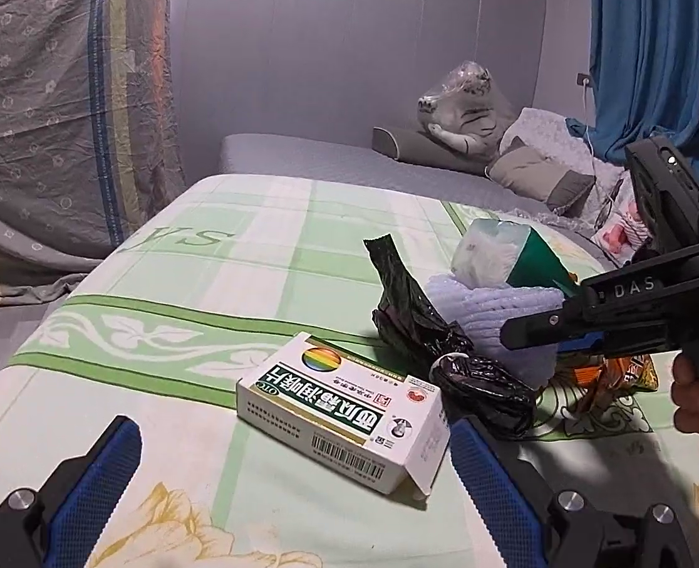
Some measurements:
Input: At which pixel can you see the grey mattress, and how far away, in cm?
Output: (298, 158), 140.6 cm
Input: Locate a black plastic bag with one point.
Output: (423, 327)
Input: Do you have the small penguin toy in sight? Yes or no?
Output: no
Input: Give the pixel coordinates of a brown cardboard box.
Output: brown cardboard box not found
